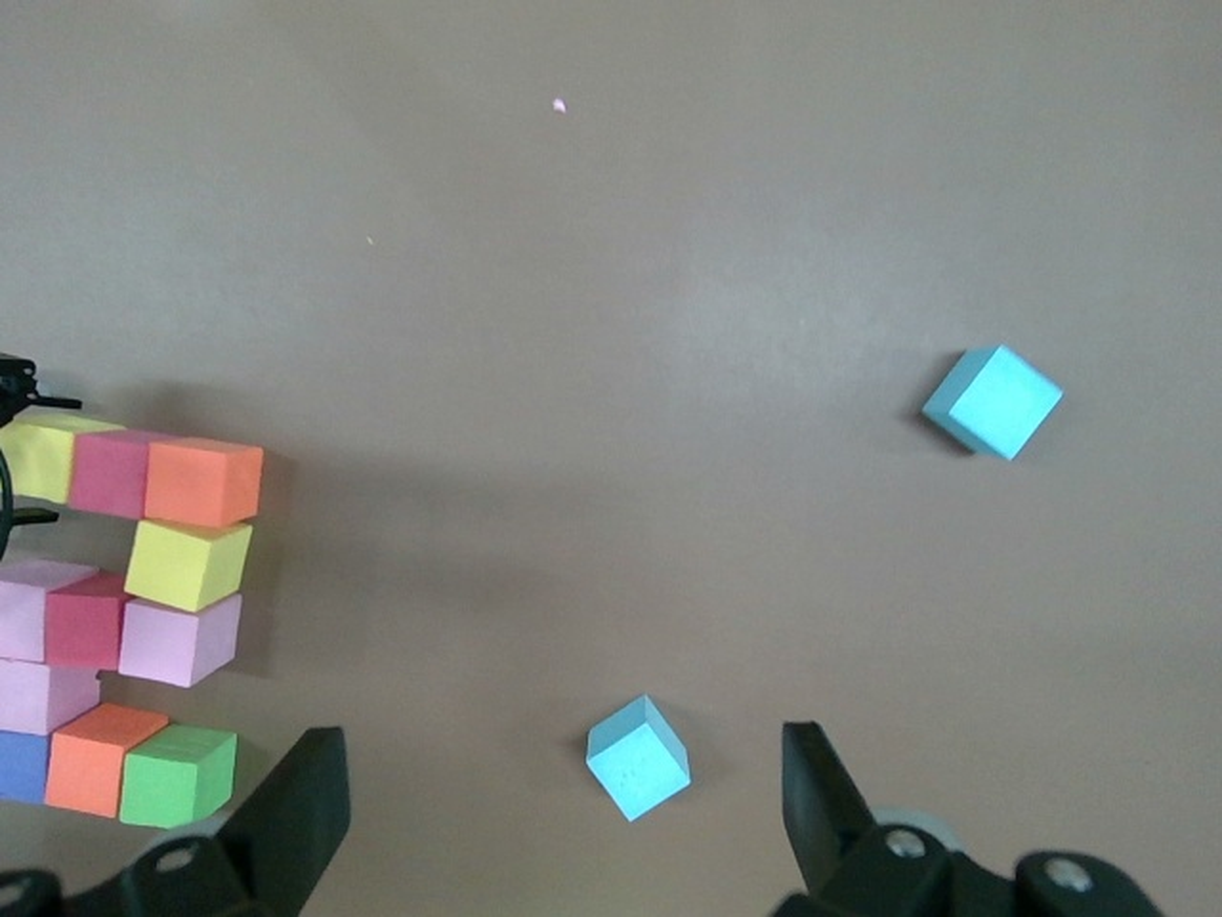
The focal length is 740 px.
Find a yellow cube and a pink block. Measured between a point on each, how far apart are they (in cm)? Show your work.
Yellow cube: pixel (184, 568), depth ≈ 56.5 cm
Pink block: pixel (176, 648), depth ≈ 57.4 cm
Gap across the image ≈ 6.5 cm
Depth gap = 57.4 - 56.5 = 0.9 cm
Distance = √(gap across the image² + depth gap²) = √(6.5² + 0.9²) = 6.6 cm
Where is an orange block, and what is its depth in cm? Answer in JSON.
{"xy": [90, 746], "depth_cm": 59.2}
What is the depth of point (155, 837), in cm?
66.5
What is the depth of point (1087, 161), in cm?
56.6
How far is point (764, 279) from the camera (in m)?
0.588
